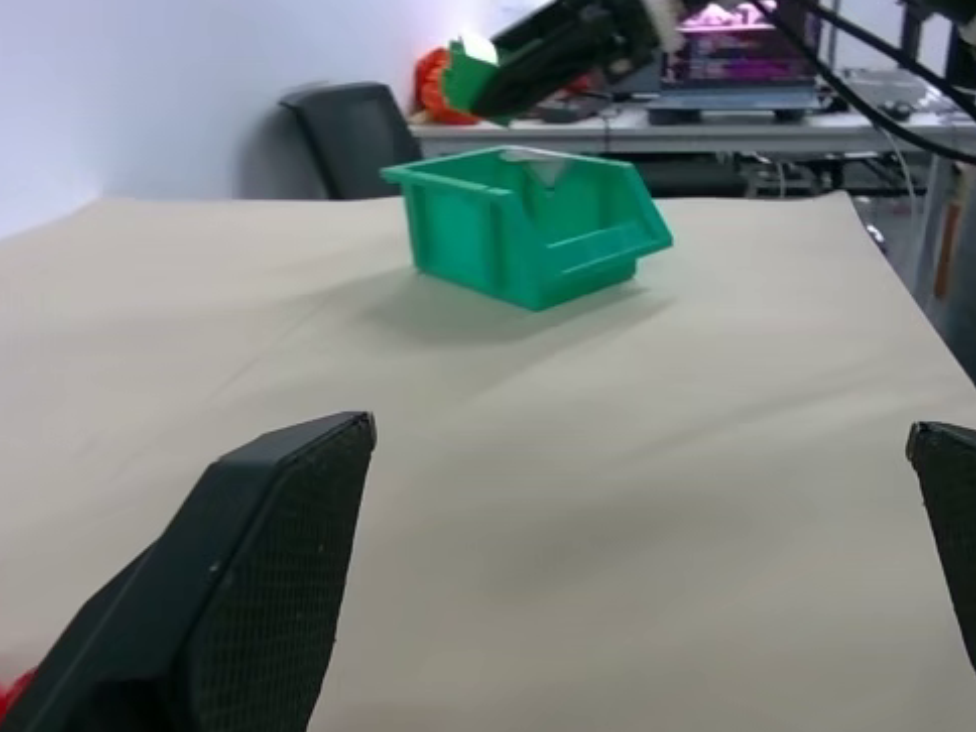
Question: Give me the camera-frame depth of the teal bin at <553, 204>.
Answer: ~60.2cm.

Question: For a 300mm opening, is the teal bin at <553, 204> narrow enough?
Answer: Yes.

